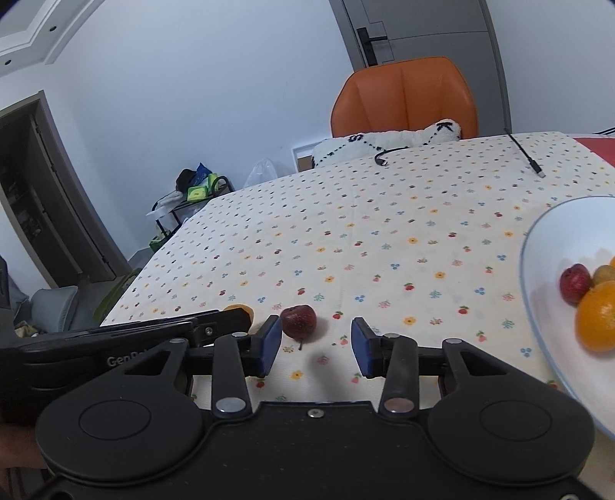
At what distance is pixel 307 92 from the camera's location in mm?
1464

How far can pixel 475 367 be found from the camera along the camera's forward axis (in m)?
0.07

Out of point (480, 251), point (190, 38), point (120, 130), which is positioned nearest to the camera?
point (480, 251)

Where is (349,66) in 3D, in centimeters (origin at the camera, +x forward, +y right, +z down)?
(133.8, 18.1, -103.2)

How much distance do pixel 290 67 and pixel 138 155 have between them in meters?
1.35

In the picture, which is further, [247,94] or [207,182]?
[207,182]

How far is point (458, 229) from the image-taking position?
9.26 inches

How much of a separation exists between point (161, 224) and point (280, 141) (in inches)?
43.36

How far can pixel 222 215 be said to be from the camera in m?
0.46

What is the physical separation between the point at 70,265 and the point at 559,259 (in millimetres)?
3984

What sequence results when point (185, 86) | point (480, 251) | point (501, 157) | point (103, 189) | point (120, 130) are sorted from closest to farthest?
point (480, 251)
point (501, 157)
point (185, 86)
point (120, 130)
point (103, 189)

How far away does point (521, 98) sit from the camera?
1.06 metres

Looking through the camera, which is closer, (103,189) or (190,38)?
(190,38)

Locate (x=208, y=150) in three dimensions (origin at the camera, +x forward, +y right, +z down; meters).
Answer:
(1.763, -0.732, -0.696)

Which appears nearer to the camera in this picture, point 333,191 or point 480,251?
point 480,251

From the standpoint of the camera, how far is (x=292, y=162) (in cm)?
170.5

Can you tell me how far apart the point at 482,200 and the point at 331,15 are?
1.54m

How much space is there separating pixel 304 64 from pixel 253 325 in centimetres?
160.3

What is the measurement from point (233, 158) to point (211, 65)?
64.7cm

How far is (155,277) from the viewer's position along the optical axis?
35.4 centimetres

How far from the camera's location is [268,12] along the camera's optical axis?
1.19 metres

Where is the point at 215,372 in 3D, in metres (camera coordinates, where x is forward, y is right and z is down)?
(0.069, -0.027, 0.032)

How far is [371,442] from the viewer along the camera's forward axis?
0.05 m
